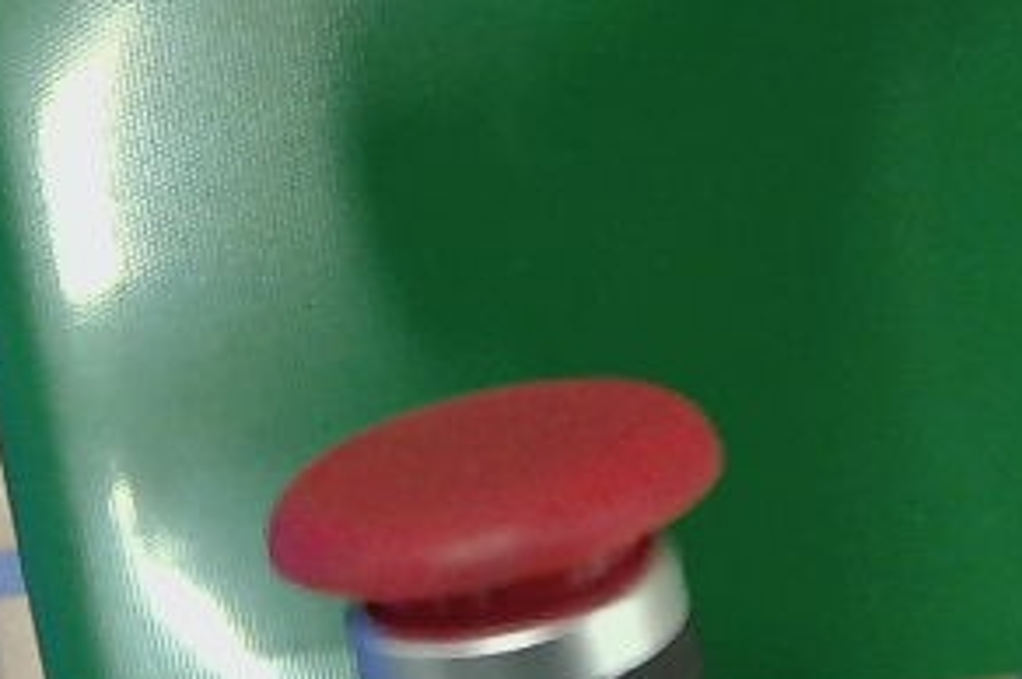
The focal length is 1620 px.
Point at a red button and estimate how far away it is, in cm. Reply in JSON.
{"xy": [498, 488], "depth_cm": 13.7}
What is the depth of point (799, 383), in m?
0.257
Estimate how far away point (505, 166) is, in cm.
24.7
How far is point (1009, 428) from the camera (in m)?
0.260
